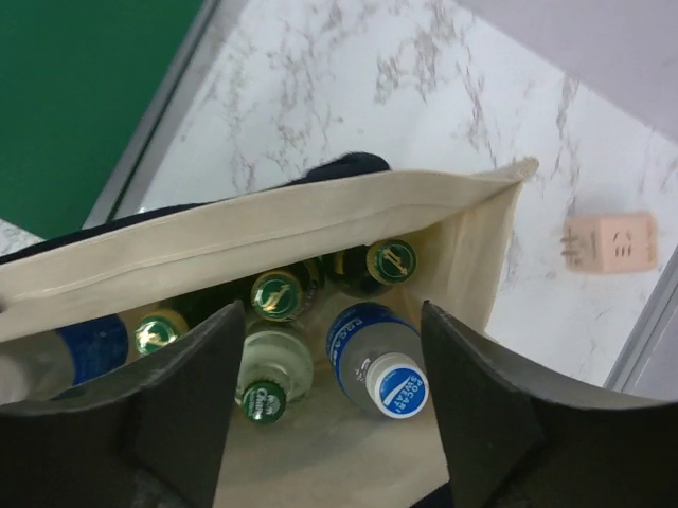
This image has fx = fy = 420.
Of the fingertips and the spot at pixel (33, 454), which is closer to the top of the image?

The fingertips are closer to the top edge than the spot at pixel (33, 454).

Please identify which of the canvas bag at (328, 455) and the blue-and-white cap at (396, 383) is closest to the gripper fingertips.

Looks like the blue-and-white cap.

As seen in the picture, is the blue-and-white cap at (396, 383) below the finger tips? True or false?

True.

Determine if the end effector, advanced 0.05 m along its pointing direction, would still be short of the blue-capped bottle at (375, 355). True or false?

false

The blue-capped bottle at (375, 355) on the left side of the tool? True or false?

false

